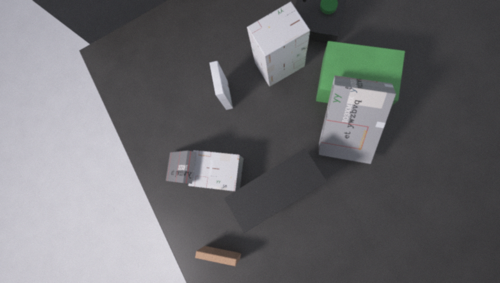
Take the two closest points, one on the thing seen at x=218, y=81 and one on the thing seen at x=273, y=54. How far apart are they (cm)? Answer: ~6 centimetres.
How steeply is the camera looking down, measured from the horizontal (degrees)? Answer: ~79 degrees.
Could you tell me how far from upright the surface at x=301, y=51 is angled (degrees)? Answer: ~0 degrees.
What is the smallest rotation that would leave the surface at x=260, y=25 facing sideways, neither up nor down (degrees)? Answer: ~90 degrees.
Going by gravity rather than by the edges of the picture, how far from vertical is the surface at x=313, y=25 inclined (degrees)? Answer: ~90 degrees.
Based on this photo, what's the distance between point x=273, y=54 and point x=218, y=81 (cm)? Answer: ~10 centimetres.
